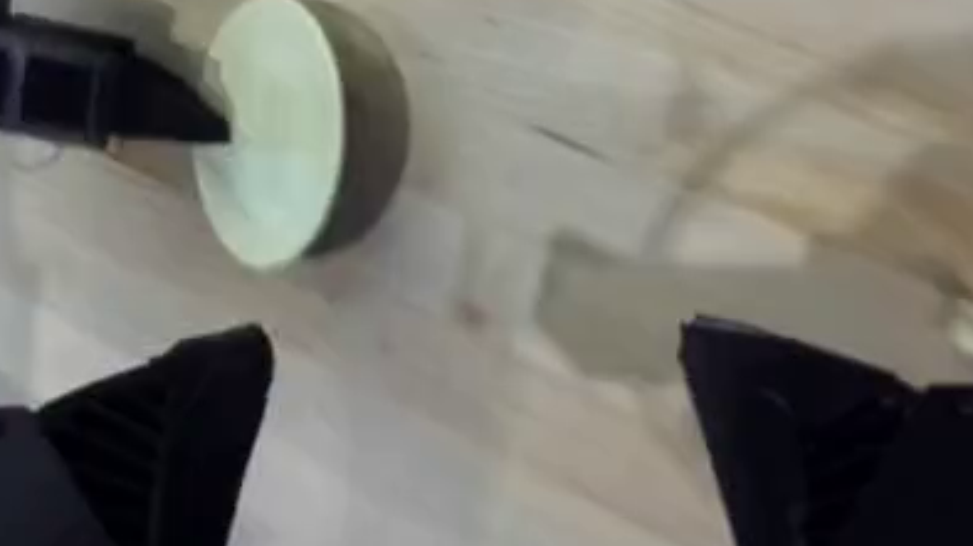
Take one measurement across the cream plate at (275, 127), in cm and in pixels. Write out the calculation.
True size: about 8.0 cm
Edge pixels: (232, 125), (405, 152)
Size in pixels = sqrt((405 - 232)^2 + (152 - 125)^2) = 175 px
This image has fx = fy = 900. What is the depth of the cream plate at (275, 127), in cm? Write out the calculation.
Distance = focal length * true size / size in pixels = 900 * 8.0 / 175 = 41.1 cm
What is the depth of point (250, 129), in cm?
40.0
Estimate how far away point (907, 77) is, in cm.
32.3
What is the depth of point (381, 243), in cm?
40.3
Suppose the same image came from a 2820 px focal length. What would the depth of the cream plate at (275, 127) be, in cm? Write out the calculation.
Distance = focal length * true size / size in pixels = 2820 * 8.0 / 175 = 128.9 cm
